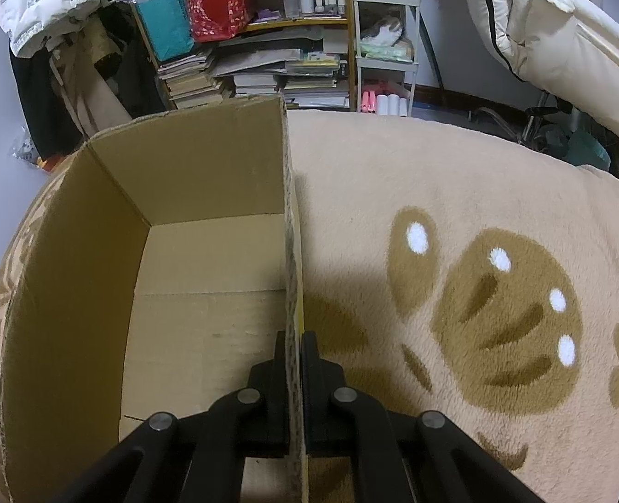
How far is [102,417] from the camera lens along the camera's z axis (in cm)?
12.9

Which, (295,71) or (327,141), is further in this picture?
(295,71)

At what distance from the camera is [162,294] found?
0.653 feet

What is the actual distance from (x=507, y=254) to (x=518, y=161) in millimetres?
166

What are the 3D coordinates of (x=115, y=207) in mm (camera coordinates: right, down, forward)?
(-149, -37, 181)

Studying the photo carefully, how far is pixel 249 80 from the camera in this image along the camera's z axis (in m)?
0.86

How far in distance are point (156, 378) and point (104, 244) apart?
10.5 cm

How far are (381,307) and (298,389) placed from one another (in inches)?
4.94

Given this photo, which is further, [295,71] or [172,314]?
[295,71]

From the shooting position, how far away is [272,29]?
2.334 ft

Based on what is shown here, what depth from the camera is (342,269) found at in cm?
21.2

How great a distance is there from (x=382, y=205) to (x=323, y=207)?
0.05 meters

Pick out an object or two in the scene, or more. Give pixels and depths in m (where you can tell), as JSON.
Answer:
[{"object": "beige patterned rug", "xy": [479, 284], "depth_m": 0.192}, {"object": "white jacket", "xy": [571, 45]}]

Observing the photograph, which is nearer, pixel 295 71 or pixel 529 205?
pixel 529 205

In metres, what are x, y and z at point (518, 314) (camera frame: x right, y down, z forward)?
(0.164, 0.046, 0.173)

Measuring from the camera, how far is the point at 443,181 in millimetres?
254

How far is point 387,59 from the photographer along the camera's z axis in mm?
708

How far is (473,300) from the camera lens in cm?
18.6
